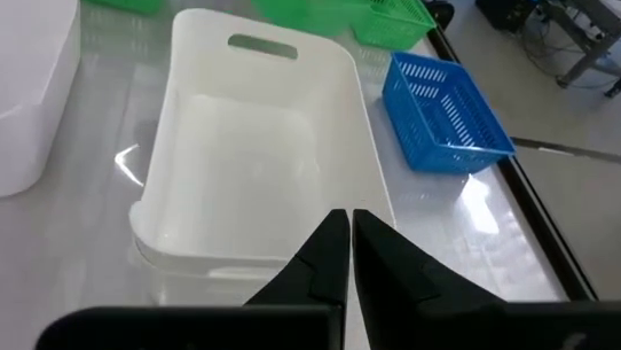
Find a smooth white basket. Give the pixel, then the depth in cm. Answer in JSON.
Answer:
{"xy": [262, 145], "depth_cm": 35.8}

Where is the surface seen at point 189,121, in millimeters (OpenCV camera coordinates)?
(-110, -49, 346)

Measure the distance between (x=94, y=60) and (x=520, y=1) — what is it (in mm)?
3700

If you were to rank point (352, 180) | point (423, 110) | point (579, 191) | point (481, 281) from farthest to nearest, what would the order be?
point (579, 191) > point (423, 110) > point (481, 281) > point (352, 180)

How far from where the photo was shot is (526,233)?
1.330 ft

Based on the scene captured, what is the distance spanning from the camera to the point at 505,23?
10.733 feet

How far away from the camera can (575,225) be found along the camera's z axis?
76.17 inches

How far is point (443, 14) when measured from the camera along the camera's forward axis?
0.677 metres

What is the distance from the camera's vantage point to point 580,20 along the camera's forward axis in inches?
129.02

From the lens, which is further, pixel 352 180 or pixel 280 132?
pixel 280 132

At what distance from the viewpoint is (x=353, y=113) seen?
0.995 feet

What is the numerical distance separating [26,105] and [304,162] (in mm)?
213

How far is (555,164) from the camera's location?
2.246 m

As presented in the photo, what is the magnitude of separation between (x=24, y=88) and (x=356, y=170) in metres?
0.280

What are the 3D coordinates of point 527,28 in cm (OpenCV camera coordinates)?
(205.7, -138.8, 342.9)

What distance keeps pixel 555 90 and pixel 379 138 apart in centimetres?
320.1

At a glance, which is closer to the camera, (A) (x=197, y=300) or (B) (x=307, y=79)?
(A) (x=197, y=300)

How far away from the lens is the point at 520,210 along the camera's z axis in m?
0.427
